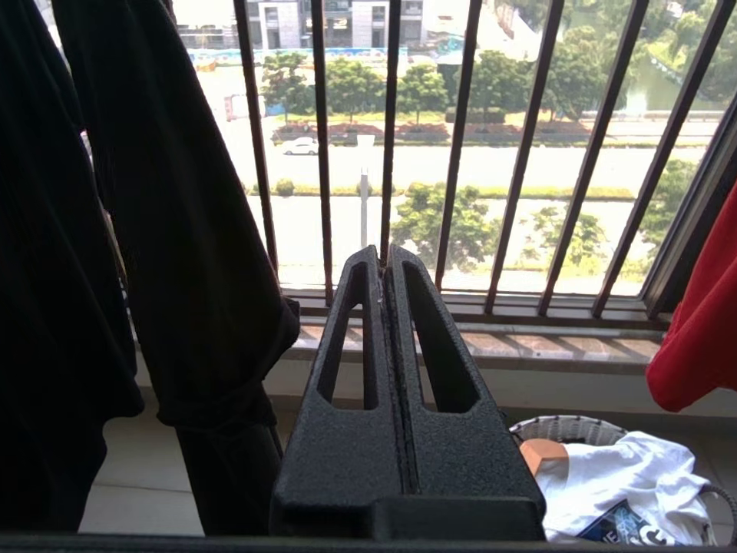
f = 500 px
Of the point at (710, 290) and the point at (523, 382), which one is farther from the camera? Reply in plain English.
The point at (523, 382) is more distant.

What is the distance between the camera and the point at (709, 276)? Roughly is fine. Reply in plain English.
It's 54cm away.

How far is the point at (599, 370) from me, looking through this camera? Roughly is fine. Reply in plain English.
Maybe 124cm.

how far between the point at (709, 276) and the point at (604, 374)
Roughly is fine. Reply in plain English.
That's roughly 77cm.

what depth is the point at (111, 475) at
Roughly is fine. Reply in plain English.
Looks like 125cm.

